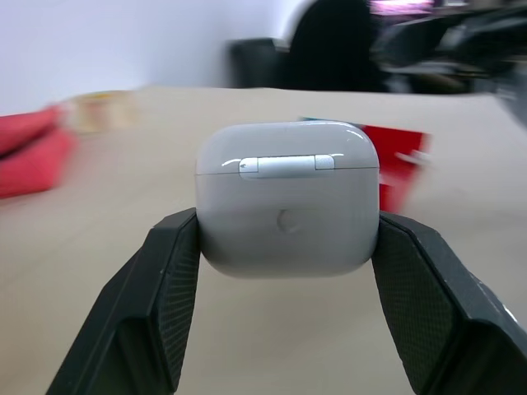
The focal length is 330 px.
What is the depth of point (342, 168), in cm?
8.5
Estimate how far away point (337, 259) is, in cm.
8.6
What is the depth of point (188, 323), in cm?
7.9
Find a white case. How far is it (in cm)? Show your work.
Pixel: (288, 191)
Edge pixels: (197, 198), (378, 198)
Size in the image = 378 - 197 = 181 px
Actual size ~ 4.9 cm
Distance = focal length * actual size / size in the image = 330 * 4.9 / 181 = 8.9 cm
